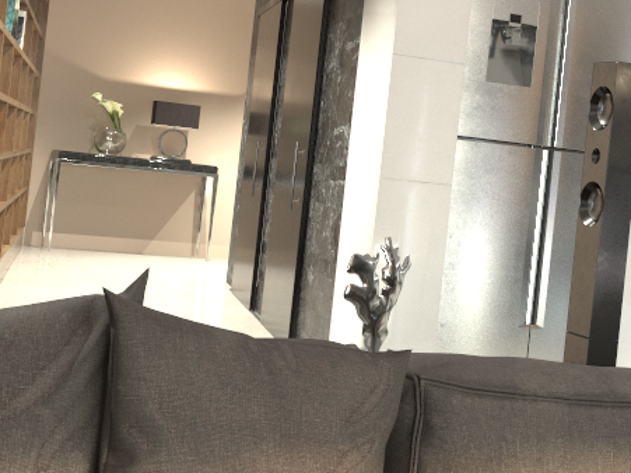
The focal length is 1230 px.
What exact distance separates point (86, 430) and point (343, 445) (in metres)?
0.34

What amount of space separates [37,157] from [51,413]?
9.77 meters

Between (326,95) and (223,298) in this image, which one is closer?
(326,95)

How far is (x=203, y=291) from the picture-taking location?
8840 mm

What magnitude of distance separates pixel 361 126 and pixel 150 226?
20.8 ft

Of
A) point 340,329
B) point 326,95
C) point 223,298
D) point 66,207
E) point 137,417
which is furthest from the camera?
point 66,207

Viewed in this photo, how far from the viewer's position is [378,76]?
5.18m

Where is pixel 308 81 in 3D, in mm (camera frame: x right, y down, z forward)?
(-35, -833, 6604)

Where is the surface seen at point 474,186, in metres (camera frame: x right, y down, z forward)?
(0.67, -0.21, 5.16)

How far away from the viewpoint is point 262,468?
63.8 inches

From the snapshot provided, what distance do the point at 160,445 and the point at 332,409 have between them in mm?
254

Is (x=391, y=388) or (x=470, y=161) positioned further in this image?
(x=470, y=161)

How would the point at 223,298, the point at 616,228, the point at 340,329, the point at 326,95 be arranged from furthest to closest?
1. the point at 223,298
2. the point at 326,95
3. the point at 340,329
4. the point at 616,228

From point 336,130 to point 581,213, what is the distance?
3.39m

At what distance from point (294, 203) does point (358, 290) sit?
4.12 meters

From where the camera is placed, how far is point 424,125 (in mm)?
5053

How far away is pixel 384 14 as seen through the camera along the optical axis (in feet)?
17.0

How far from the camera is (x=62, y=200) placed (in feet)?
36.8

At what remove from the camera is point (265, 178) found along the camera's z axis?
7.94m

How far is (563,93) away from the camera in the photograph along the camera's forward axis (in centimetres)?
525

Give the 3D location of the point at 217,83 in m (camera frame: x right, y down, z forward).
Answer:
(-0.91, -1.44, 11.59)

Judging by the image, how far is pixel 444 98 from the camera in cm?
507

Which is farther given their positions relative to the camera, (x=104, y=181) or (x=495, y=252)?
(x=104, y=181)
